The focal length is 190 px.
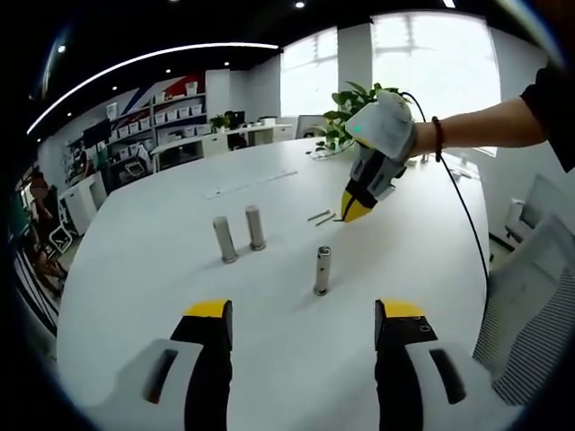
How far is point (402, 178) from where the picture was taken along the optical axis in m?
0.573

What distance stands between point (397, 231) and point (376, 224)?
1.63 inches

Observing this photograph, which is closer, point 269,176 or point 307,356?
point 307,356

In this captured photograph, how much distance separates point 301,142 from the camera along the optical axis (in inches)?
46.23

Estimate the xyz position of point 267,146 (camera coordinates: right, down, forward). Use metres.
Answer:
(-0.188, -0.421, 1.044)

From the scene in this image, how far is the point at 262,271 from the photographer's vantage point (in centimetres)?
23.8

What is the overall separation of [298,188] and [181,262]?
1.070 feet

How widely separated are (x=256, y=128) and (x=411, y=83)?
2.655 metres

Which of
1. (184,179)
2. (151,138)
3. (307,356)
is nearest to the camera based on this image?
(307,356)

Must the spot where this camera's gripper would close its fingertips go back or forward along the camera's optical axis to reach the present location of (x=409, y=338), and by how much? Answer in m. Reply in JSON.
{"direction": "back", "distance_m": 0.054}

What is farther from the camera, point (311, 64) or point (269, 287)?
point (311, 64)

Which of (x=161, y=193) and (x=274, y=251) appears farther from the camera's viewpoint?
(x=161, y=193)

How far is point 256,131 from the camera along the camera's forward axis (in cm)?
345.0

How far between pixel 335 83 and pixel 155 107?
171.55 inches

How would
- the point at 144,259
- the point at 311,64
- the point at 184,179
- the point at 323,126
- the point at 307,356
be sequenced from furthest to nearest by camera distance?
the point at 311,64 > the point at 323,126 > the point at 184,179 > the point at 144,259 > the point at 307,356

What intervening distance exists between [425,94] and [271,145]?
6.815ft

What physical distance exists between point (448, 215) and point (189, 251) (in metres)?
0.544

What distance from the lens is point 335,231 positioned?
313 mm

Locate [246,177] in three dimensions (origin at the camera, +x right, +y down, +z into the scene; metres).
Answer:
(-0.163, -0.129, 0.563)

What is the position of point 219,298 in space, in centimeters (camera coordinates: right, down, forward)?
(-9.4, 9.4, 19.6)

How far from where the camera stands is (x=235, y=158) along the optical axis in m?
0.816

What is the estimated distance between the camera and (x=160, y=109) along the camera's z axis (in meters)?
3.277

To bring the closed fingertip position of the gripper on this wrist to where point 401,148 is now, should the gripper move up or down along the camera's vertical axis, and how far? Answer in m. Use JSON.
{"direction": "up", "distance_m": 0.141}

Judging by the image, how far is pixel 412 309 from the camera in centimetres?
8.5

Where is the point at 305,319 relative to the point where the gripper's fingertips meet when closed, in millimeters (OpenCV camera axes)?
(3, 45, 62)

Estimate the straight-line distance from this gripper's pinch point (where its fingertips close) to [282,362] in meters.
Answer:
0.076

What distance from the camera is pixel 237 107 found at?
4.648m
